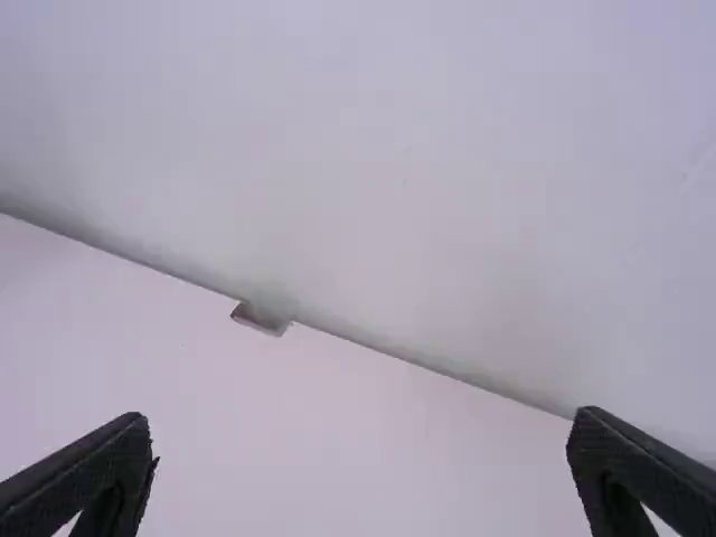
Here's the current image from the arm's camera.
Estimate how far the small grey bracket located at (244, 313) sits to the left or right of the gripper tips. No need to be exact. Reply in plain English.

5 inches left to line up with the small grey bracket located at (244, 313).

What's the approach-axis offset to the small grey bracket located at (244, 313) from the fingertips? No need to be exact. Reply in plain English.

Roughly 15 inches.

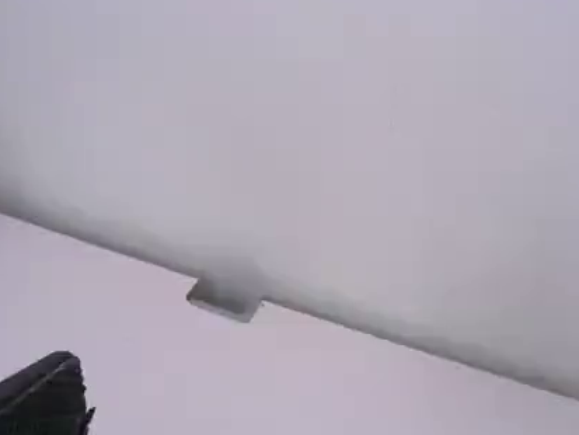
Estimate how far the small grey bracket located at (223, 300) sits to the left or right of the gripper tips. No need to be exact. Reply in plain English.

5 inches left to line up with the small grey bracket located at (223, 300).

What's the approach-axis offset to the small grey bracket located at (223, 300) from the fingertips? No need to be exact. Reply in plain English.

Roughly 14 inches.

